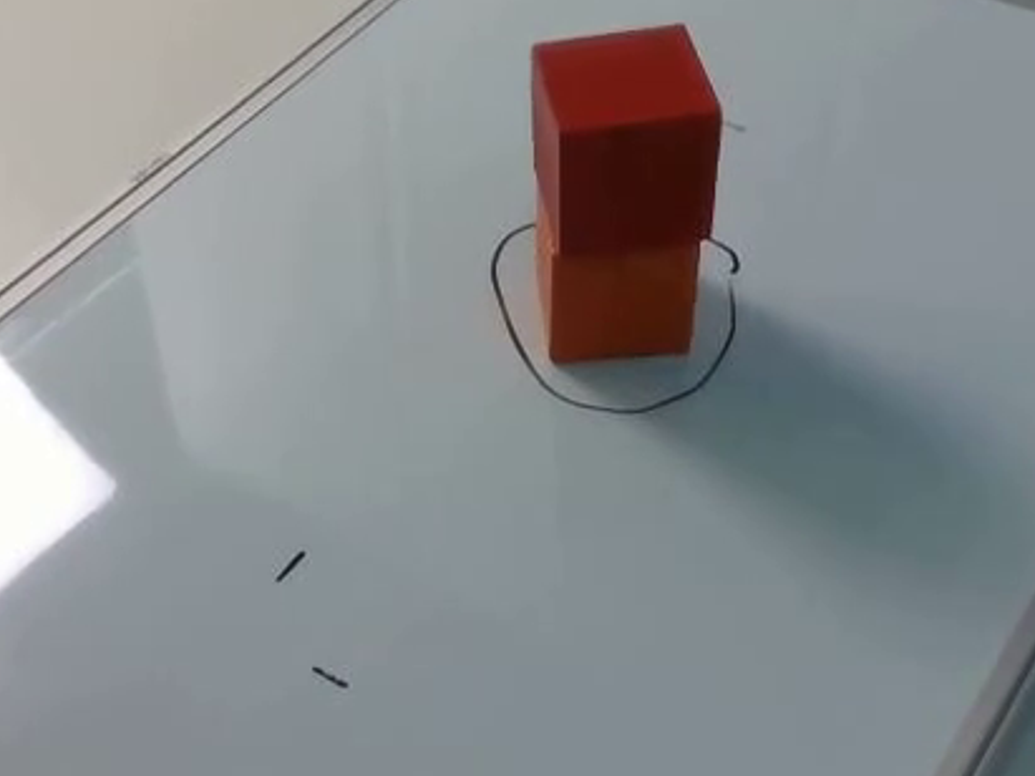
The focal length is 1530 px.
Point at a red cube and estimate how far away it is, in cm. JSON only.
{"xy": [625, 104], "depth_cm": 46.4}
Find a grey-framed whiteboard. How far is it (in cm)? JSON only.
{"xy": [661, 684], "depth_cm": 45.0}
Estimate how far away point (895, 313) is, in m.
0.543
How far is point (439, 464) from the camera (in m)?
0.511
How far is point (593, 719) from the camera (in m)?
0.443
